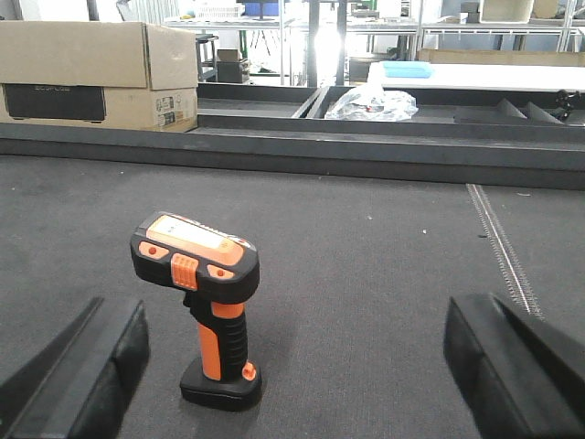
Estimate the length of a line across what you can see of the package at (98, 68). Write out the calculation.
Physical size ≈ 22.5 cm
Opposite edges: (98, 126), (99, 22)
Size in pixels = √((99 - 98)² + (126 - 22)²) = 104 px
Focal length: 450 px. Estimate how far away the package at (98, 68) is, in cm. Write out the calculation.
Distance from the camera = focal length × physical size / size in pixels = 450 × 22.5 / 104 = 97.4 cm
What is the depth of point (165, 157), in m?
1.018
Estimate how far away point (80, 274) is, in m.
0.648
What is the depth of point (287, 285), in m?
0.614
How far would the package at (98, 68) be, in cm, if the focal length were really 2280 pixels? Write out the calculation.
Distance from the camera = focal length × physical size / size in pixels = 2280 × 22.5 / 104 = 493.3 cm
